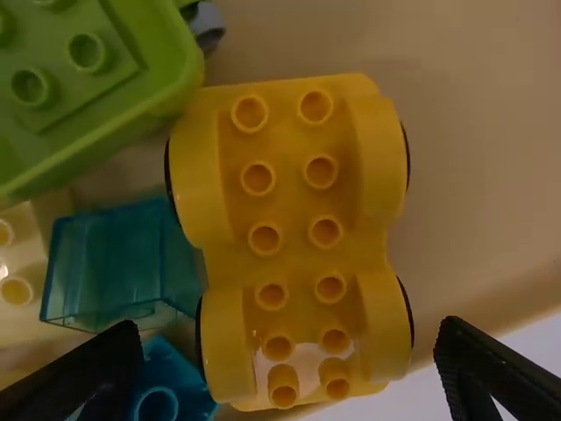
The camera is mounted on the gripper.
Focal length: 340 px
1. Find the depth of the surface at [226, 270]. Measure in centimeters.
9.0 centimeters
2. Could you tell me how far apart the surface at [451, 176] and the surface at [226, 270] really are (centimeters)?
7.9 centimeters
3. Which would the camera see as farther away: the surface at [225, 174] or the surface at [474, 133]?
The surface at [474, 133]
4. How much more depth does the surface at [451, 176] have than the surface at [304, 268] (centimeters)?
2.2 centimeters
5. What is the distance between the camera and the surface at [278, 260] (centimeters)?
9.0 centimeters
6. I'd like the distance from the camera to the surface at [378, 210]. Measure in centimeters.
8.5 centimeters
